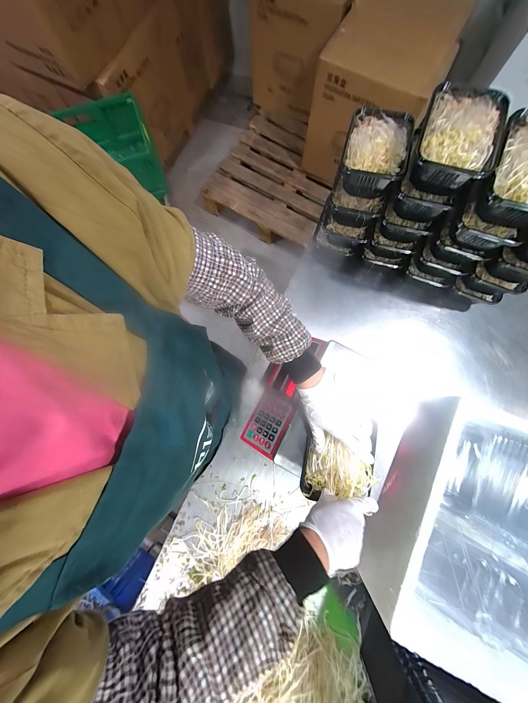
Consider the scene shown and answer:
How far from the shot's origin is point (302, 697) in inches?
17.59

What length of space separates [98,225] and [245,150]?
1.96m

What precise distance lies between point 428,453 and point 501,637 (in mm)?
334

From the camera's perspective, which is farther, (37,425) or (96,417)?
(96,417)

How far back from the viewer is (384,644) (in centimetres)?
45.6

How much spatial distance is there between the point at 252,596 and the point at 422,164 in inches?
25.83

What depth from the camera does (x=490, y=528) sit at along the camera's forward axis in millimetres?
413

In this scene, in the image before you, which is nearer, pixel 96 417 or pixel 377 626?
pixel 96 417

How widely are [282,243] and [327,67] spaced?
30.30 inches

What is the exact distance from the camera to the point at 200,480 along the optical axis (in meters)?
0.57

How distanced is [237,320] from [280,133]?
6.730 ft

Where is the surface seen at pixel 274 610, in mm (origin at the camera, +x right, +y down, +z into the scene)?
(12, 279, 247)

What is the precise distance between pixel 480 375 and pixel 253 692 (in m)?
0.89

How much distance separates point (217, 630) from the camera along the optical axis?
229 millimetres

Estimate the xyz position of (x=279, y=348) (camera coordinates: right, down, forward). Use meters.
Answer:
(0.025, -0.004, 0.357)

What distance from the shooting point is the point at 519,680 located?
379 millimetres

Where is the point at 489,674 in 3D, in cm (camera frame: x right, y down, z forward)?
(36.3, 52.1, 37.0)

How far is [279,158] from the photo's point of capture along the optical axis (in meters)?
1.53

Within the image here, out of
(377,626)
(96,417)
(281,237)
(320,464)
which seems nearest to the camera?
(96,417)

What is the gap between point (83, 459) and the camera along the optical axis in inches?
6.31

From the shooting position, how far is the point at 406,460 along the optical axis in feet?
1.67

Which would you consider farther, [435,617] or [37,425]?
[435,617]

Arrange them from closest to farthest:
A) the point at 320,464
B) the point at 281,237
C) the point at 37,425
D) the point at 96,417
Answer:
1. the point at 37,425
2. the point at 96,417
3. the point at 320,464
4. the point at 281,237
